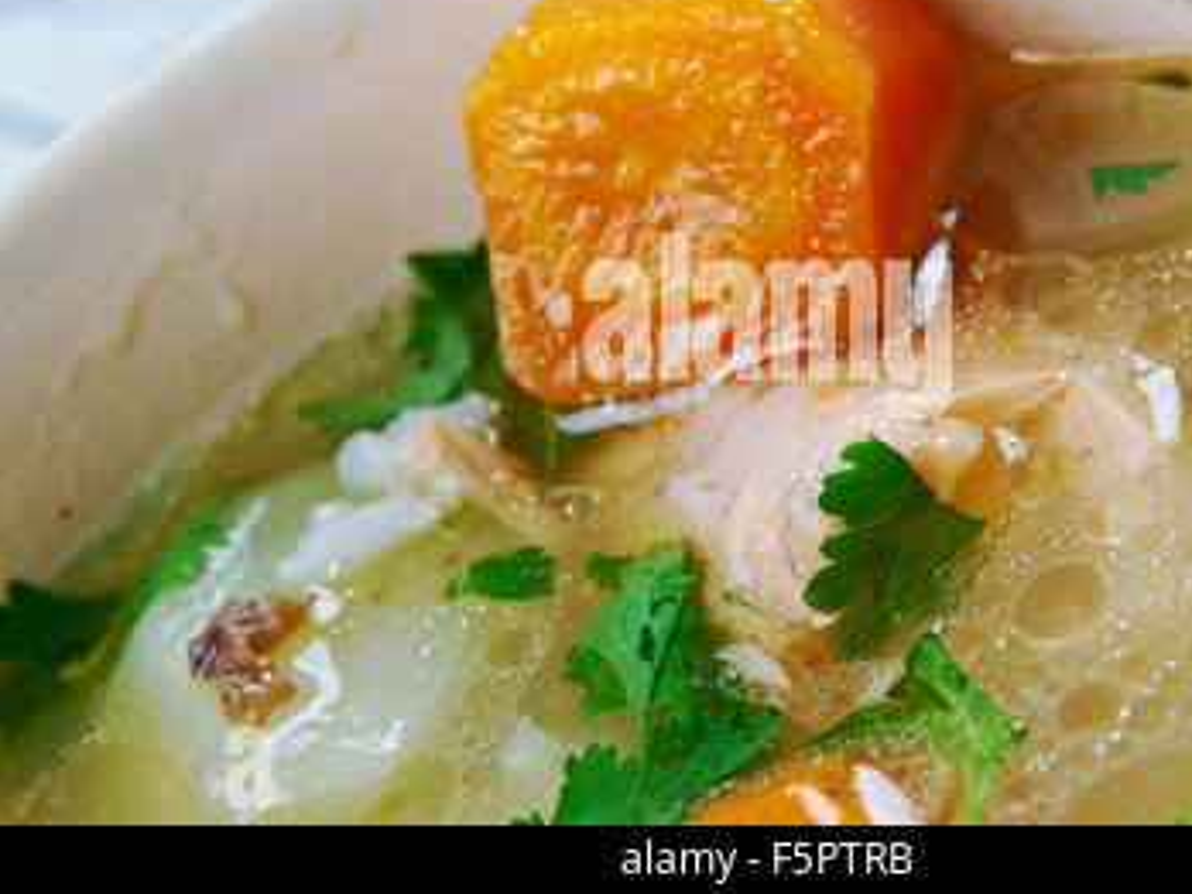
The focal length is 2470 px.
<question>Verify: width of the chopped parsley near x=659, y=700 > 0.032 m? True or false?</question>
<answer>False.</answer>
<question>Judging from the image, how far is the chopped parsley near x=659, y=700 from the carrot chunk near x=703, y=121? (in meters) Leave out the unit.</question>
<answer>0.038</answer>
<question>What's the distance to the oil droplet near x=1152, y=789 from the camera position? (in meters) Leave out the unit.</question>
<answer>0.136</answer>
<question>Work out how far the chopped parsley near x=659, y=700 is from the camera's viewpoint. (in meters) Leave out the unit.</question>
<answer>0.149</answer>
